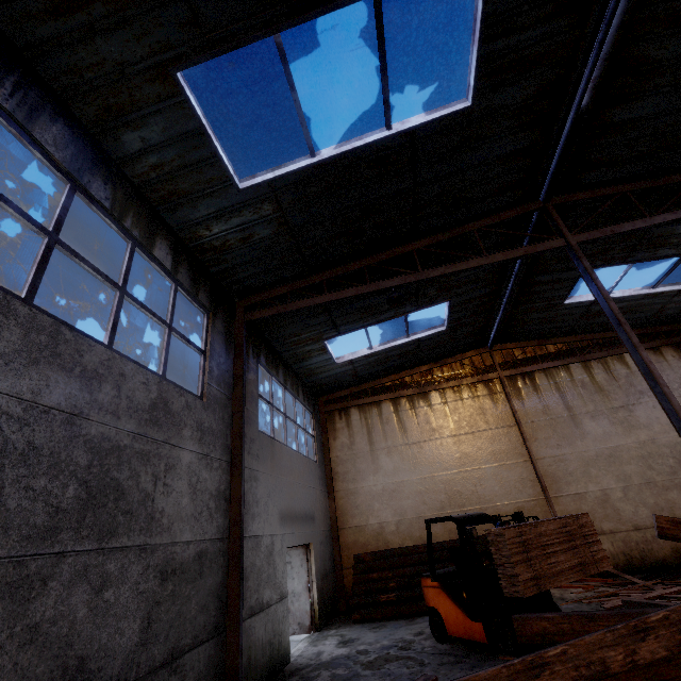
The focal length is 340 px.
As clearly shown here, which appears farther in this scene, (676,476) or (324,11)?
(676,476)

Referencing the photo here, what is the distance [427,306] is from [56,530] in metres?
10.1

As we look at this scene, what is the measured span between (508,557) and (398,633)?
192 inches

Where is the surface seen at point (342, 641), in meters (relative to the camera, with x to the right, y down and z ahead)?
(0.04, 7.54, 8.54)

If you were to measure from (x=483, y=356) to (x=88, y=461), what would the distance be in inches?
576

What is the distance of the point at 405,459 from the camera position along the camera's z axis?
13914 millimetres

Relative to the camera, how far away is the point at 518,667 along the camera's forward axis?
8.75ft

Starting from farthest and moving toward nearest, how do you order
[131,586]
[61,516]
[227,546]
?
[227,546], [131,586], [61,516]

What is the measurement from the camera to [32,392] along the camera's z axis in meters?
3.44

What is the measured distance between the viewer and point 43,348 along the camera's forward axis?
364 cm

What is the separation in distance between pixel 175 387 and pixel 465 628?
24.1 ft

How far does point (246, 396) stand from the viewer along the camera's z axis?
27.2 ft

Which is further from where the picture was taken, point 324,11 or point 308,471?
point 308,471

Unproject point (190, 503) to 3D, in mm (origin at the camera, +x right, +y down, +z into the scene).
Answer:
(-2389, 2610, 5441)

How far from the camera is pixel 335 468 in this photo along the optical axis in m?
14.3

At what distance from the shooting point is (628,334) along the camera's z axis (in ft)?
20.8

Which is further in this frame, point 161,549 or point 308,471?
point 308,471

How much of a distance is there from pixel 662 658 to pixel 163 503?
5.48m

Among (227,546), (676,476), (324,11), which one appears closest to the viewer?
(324,11)

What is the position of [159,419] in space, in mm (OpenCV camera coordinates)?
(-2739, 1197, 5141)

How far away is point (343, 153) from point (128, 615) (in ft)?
24.2

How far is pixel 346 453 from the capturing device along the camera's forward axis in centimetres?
1452

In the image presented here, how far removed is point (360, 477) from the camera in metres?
14.0
